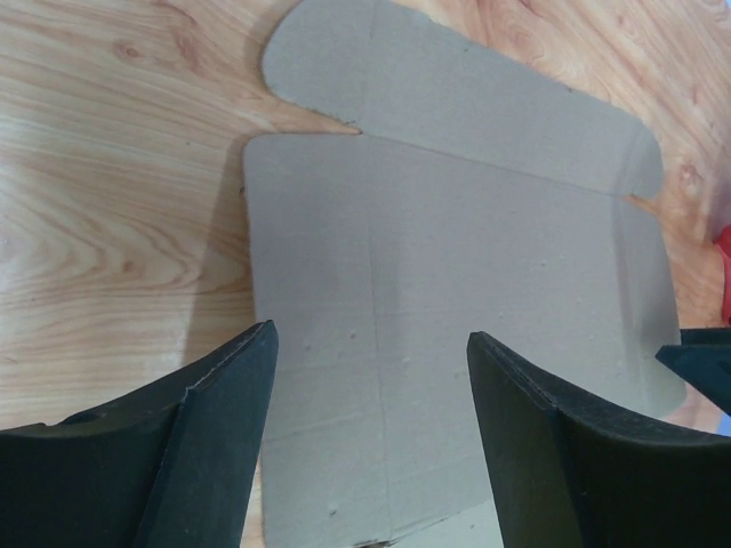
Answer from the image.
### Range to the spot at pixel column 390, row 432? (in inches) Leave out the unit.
8.1

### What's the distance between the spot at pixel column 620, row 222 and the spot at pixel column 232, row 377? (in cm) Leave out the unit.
34.0

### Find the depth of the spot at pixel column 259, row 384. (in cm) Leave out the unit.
12.9

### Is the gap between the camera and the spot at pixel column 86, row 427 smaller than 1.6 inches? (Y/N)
N

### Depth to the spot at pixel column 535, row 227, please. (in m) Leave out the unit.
0.283

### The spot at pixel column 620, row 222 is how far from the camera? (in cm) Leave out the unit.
34.8

